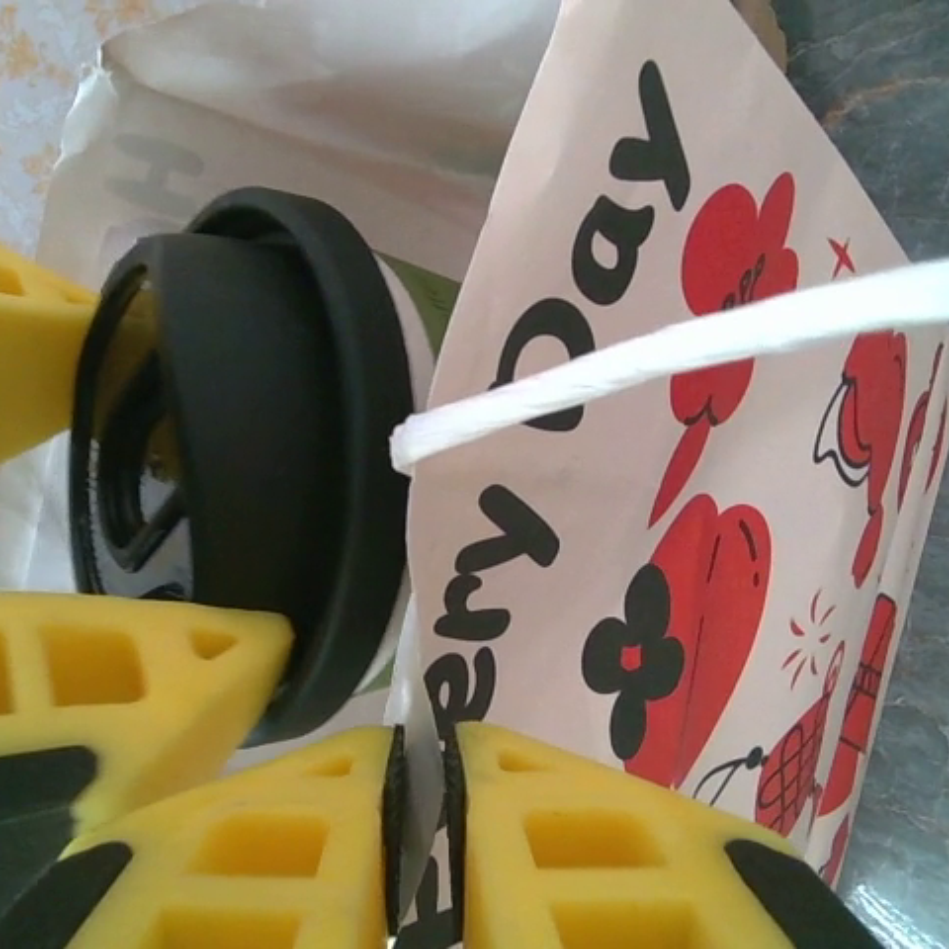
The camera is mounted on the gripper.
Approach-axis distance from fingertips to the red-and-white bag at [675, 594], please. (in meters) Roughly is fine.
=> about 0.05 meters
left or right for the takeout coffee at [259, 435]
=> left
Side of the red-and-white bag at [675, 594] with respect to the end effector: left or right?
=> right
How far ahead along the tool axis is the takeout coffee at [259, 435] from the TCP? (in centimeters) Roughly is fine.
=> about 2 centimeters
